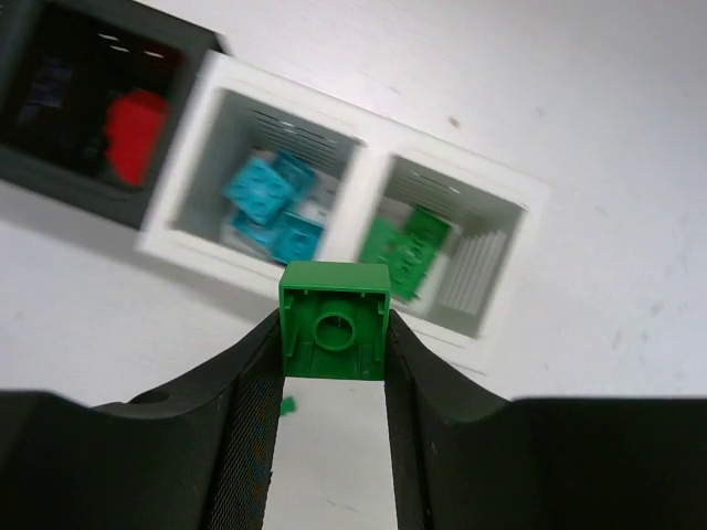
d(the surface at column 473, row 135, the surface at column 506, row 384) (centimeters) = 21
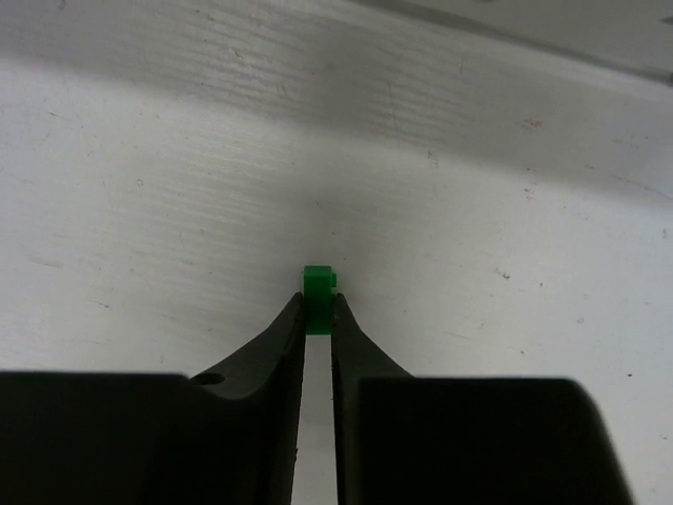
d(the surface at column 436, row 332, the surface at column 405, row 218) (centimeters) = 5
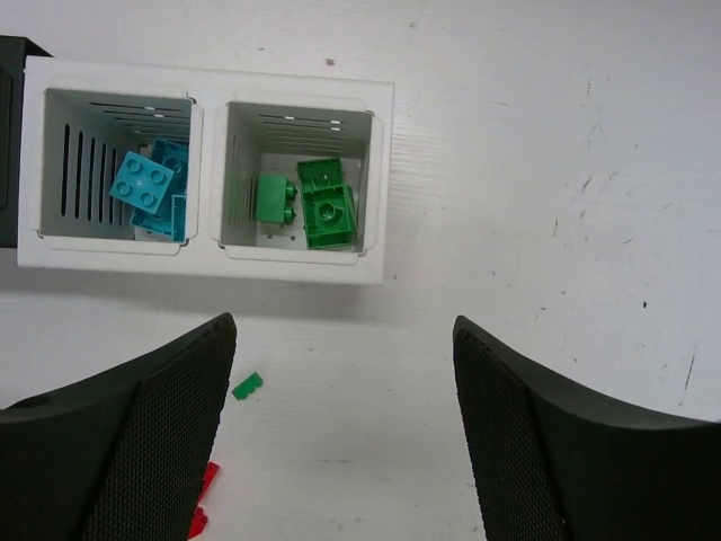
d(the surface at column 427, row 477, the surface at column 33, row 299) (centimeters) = 35
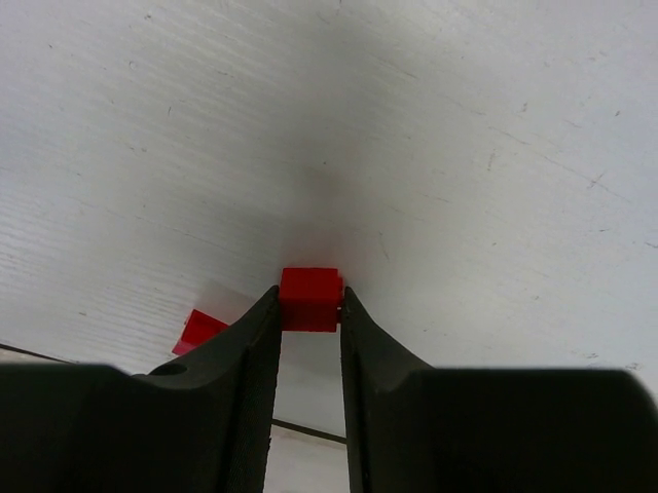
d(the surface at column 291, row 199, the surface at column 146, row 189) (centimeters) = 5
